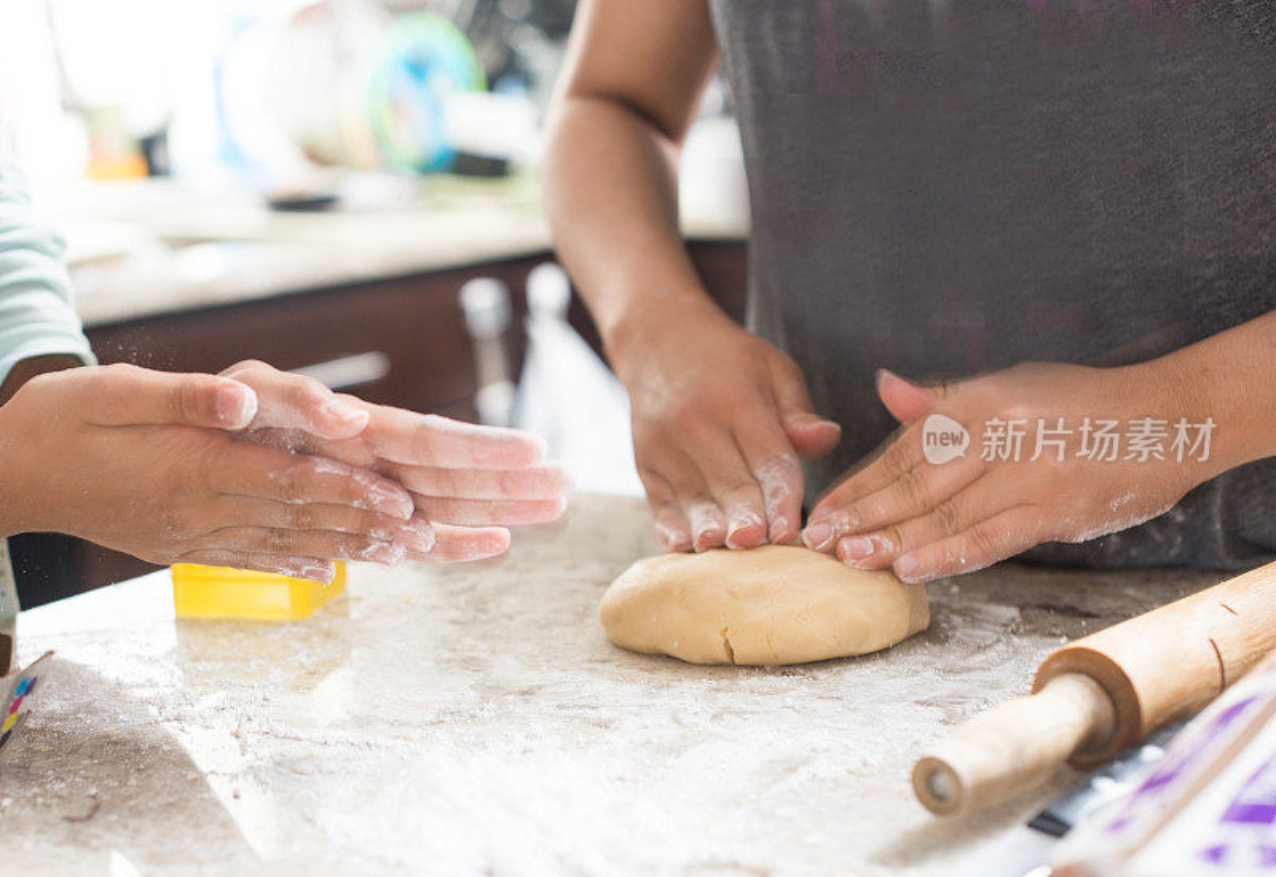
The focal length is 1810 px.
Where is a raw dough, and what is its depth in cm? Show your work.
Position in the image: (758, 606)
Opposite edges: (602, 606), (927, 609)
Size in pixels = sqrt((927 - 602)**2 + (609 - 606)**2) = 325 px
True size ~ 15.5 cm
Depth = focal length * true size / size in pixels = 1810 * 15.5 / 325 = 86.3 cm
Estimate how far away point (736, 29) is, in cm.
101.9
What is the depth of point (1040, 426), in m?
0.858
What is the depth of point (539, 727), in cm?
79.7
